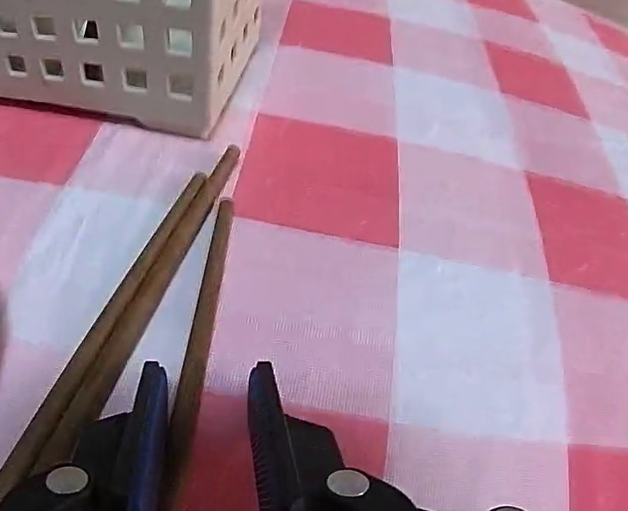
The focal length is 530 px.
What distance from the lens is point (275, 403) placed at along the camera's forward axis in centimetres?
10.4

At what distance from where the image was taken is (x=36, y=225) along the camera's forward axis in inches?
6.00

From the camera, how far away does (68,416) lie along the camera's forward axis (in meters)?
0.115

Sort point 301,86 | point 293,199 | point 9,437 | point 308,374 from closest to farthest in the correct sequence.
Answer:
point 9,437 → point 308,374 → point 293,199 → point 301,86

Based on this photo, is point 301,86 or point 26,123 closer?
point 26,123

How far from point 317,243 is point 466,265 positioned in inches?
1.98

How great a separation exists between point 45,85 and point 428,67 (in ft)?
0.580

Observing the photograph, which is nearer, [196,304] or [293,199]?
[196,304]

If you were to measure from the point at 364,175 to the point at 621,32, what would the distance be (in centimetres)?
33.2

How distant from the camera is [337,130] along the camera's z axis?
0.669 feet

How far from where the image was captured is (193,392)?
0.128m

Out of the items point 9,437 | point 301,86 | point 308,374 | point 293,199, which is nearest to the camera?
point 9,437

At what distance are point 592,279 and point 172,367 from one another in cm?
14.8

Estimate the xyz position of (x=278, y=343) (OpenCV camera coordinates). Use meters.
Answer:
(-0.009, 0.024, 0.142)

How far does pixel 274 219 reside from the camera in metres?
0.170

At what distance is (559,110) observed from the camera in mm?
249

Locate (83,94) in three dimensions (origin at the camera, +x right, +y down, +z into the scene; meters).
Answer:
(-0.083, -0.060, 0.177)

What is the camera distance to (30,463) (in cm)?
10.6

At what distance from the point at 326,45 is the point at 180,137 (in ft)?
0.329

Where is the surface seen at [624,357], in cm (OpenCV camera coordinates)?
(10.8, 3.4, 15.9)

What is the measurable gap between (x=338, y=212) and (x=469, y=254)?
0.047 meters

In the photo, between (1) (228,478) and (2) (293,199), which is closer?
(1) (228,478)

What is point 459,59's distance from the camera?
0.261 m
